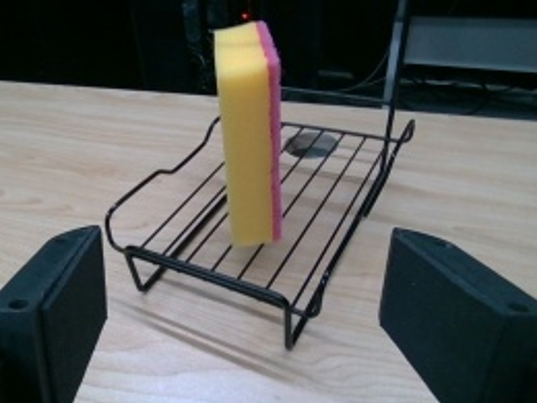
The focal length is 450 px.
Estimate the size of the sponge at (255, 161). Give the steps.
Actual size ≈ 12.5 cm
Edge pixels: (244, 24), (262, 242)
Apparent size = √((262 - 244)² + (242 - 24)²) = 219 px
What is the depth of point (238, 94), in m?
0.212
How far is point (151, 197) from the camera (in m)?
0.392
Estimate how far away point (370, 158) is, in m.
0.395
